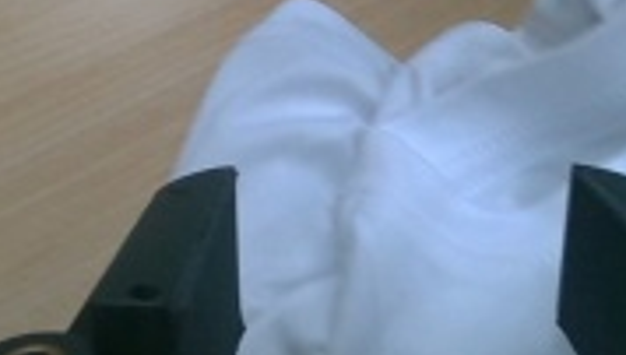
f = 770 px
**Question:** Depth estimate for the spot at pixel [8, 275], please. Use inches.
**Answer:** 6.2 inches

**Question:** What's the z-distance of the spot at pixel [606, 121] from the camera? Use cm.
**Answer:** 14.4 centimeters

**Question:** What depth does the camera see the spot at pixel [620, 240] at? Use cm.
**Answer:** 8.5 centimeters

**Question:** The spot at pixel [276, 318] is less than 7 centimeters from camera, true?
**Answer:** no

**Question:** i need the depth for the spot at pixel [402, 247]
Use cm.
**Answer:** 12.1 centimeters

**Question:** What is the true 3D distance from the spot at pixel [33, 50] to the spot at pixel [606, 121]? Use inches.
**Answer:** 5.4 inches

